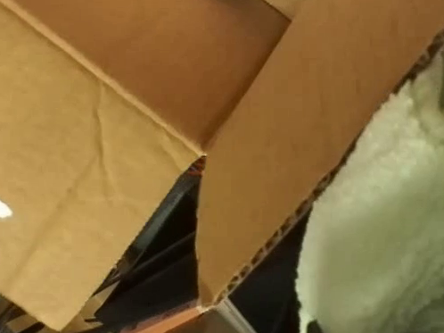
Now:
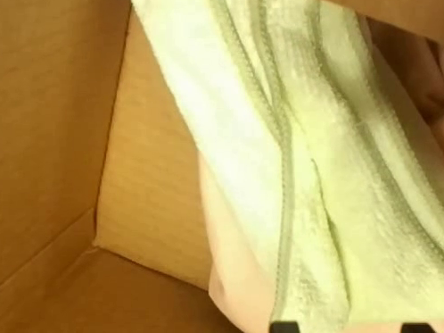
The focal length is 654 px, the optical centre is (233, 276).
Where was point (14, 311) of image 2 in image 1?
out of view
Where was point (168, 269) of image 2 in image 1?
out of view
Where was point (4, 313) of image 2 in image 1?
out of view
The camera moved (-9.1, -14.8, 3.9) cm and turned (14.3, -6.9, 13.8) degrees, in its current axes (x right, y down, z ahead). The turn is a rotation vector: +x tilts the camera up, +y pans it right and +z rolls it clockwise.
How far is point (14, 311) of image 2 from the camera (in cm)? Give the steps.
Same point in image 1: out of view, so can't triangulate
Depth by eye: about 35.1 cm
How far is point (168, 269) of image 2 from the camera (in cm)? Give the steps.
Same point in image 1: out of view, so can't triangulate
Depth by eye: about 42.3 cm
